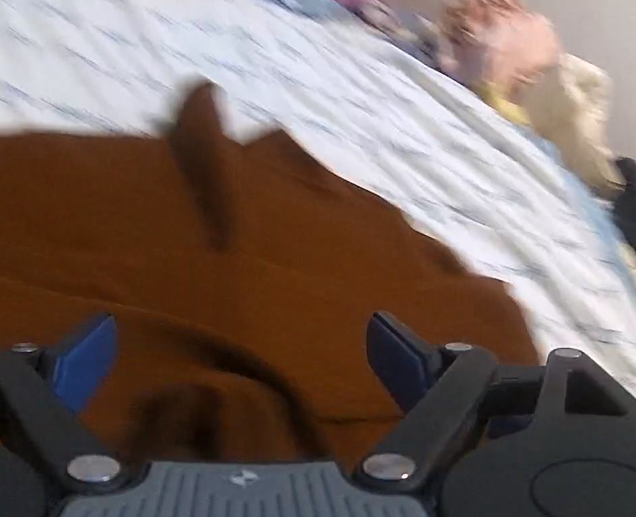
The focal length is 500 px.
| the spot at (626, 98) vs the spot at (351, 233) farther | the spot at (626, 98) |
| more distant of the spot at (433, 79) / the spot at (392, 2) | the spot at (392, 2) |
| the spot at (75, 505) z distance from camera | 5 cm |
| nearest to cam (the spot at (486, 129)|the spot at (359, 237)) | the spot at (359, 237) |
